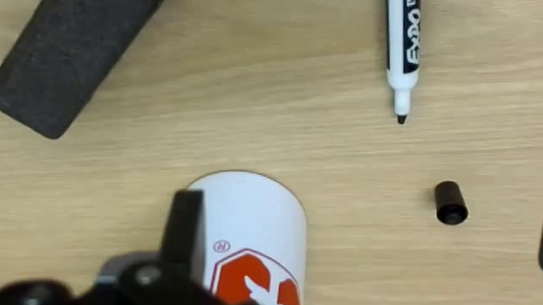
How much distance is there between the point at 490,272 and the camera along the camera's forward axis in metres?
0.44

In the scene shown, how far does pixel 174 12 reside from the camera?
1.122 ft

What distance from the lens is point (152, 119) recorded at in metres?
0.39

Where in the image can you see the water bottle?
(256, 245)

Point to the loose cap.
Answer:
[451, 204]

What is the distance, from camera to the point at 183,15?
0.34m

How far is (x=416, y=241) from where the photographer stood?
42.6cm

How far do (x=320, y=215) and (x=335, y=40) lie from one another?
0.13 meters

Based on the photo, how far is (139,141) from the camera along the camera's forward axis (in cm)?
39.6

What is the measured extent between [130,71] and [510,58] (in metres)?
0.21

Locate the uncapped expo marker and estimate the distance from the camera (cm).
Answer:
(402, 9), 31.3 cm

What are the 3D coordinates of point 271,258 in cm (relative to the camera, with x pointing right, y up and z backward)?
(0.0, -5.9, -35.1)

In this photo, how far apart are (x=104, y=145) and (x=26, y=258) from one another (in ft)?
0.44

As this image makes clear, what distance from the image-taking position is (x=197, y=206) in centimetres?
14.1

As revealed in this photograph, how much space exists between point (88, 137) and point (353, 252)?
195 mm

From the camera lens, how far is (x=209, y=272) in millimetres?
333

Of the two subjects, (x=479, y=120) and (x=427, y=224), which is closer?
(x=479, y=120)

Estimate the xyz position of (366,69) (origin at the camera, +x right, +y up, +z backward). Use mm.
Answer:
(53, 47, -353)

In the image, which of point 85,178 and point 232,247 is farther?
point 85,178

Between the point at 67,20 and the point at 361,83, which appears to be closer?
the point at 67,20
